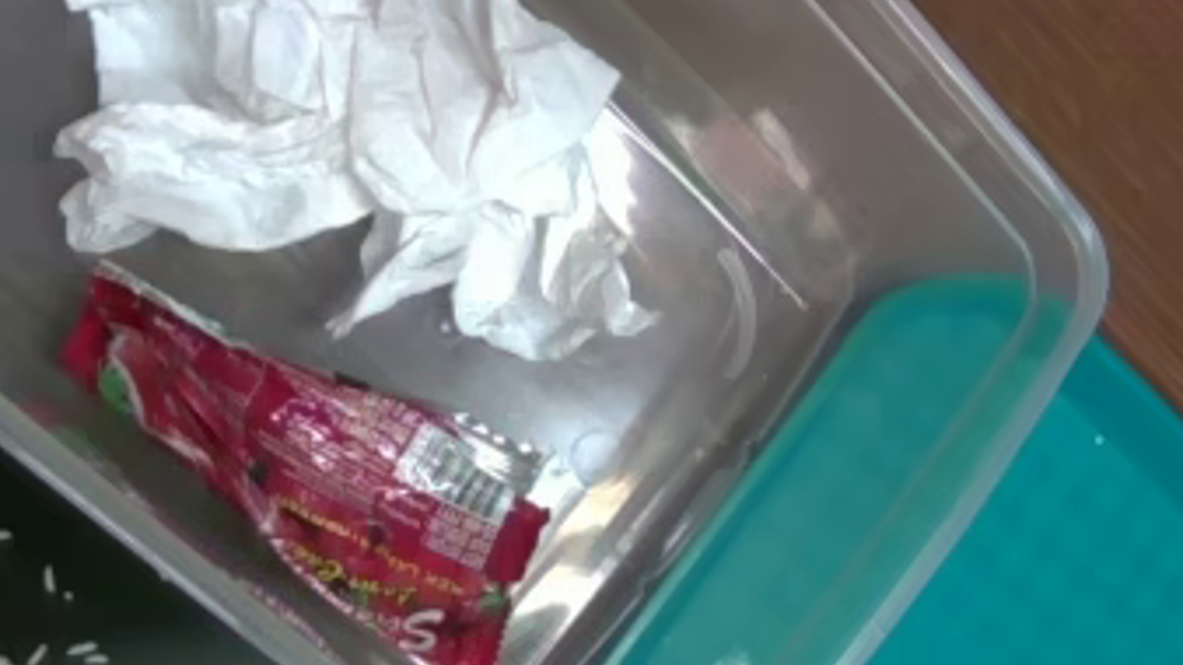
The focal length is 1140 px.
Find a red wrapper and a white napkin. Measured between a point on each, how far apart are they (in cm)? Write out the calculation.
Red wrapper: pixel (365, 477), depth ≈ 30.3 cm
White napkin: pixel (348, 92), depth ≈ 26.1 cm
Offset across the image ≈ 8.8 cm
Depth offset = 30.3 − 26.1 = 4.2 cm
Distance = √(offset across the image² + depth offset²) = √(8.8² + 4.2²) = 9.8 cm
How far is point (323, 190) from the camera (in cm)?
27.2
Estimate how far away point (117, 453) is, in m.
0.287
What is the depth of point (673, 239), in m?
0.332
